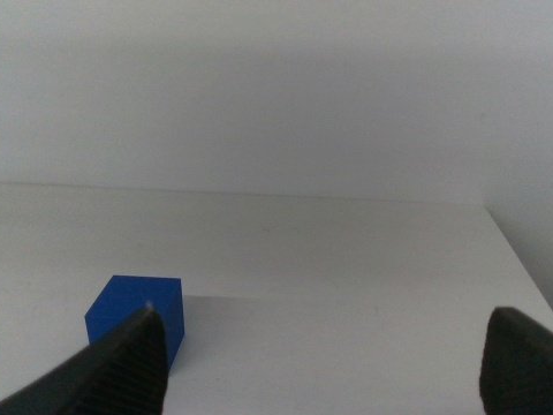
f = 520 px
Question: So how far away from us is the spot at pixel (x=287, y=393) in this picture? Answer in metres. A rough figure will do.
Answer: 0.36 m

Question: Find the real distance, not the image one, between the spot at pixel (x=43, y=213) and the spot at pixel (x=471, y=241). Answer in metres. A rough figure will do.
Answer: 0.48 m

Question: Let me know the depth of the spot at pixel (x=456, y=17). Answer in metres. A rough figure will do.
Answer: 0.56 m

Question: I'd like to know the distance between the spot at pixel (x=92, y=268) and the spot at pixel (x=273, y=106). Answer in metres. A rough figure will do.
Answer: 0.27 m

Question: Do you think the spot at pixel (x=423, y=104) or the spot at pixel (x=92, y=268) is closer to the camera?
Answer: the spot at pixel (x=92, y=268)

Question: i need the depth for the spot at pixel (x=273, y=106)
Answer in metres. A rough figure will do.
Answer: 0.61 m

